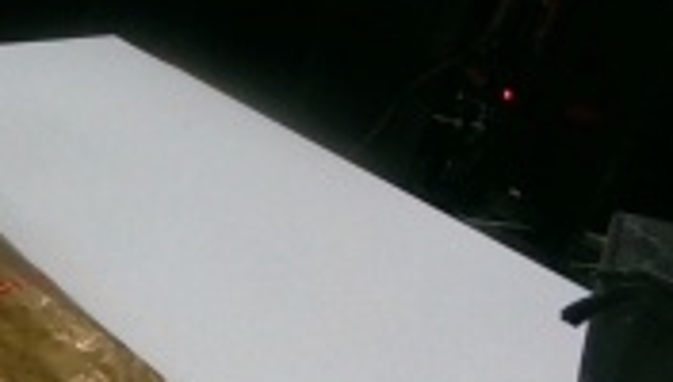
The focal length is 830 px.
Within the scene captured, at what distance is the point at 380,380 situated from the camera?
40.5 centimetres

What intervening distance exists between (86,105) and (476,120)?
1.52 meters

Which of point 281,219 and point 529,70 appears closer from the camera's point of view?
point 281,219

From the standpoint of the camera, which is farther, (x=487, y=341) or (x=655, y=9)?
(x=655, y=9)

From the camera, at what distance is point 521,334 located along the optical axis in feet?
1.59

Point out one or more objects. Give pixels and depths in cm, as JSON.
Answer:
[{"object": "packet", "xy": [24, 338], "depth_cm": 30.7}]

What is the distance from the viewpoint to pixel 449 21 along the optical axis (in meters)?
1.80

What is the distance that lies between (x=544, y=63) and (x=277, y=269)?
1796mm

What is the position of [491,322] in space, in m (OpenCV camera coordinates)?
(0.084, 0.074, 0.485)

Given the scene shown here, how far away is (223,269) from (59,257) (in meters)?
0.09

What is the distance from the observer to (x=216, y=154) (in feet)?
1.92

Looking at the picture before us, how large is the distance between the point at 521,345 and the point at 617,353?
382 millimetres

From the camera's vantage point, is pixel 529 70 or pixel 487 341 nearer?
pixel 487 341

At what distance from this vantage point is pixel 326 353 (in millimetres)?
410

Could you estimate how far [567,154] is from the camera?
2.17 meters

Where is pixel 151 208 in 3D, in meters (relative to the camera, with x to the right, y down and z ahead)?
(-0.111, 0.010, 0.490)

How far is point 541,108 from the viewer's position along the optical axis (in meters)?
2.18

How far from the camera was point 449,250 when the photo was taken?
0.55m
